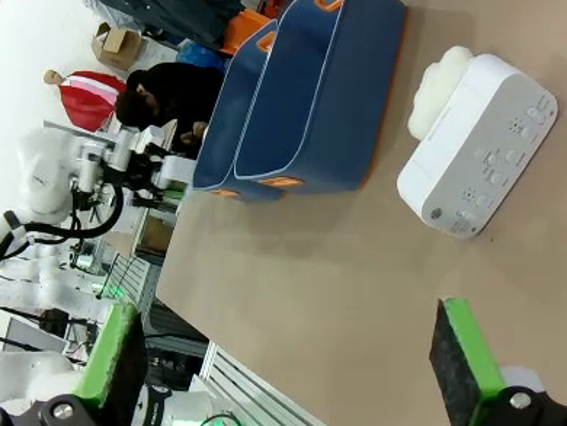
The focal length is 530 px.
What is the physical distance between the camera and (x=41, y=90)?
4489 millimetres

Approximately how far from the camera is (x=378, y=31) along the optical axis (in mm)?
592

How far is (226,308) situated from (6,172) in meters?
4.28

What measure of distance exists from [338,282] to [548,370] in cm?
29.2

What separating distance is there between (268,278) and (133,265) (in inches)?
70.11

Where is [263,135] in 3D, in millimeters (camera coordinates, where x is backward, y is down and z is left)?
(-738, -109, 28)

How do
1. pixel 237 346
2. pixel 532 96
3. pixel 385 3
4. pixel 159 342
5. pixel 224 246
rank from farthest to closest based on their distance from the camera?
pixel 159 342 > pixel 224 246 > pixel 237 346 > pixel 385 3 > pixel 532 96

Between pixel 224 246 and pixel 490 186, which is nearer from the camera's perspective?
pixel 490 186

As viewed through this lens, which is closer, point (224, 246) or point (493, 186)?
point (493, 186)

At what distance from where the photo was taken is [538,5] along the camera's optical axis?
1.357 ft

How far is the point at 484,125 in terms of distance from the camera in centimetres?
35.5

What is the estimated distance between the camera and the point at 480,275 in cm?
40.0

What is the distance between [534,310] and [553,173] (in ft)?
0.34

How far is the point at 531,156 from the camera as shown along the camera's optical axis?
15.13 inches

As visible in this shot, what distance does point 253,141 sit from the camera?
2.398 feet

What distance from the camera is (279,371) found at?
629mm

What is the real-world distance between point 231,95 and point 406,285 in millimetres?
570

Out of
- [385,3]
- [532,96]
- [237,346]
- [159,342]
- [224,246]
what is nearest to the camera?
[532,96]

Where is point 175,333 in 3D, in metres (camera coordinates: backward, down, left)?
(-2.246, 0.535, 0.472)

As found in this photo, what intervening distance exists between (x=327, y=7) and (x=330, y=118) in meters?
0.23

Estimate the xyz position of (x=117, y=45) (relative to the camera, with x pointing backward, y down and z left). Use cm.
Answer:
(-502.6, -169.9, 171.2)

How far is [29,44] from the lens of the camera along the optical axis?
4.35 meters

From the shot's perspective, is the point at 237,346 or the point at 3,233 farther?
the point at 3,233
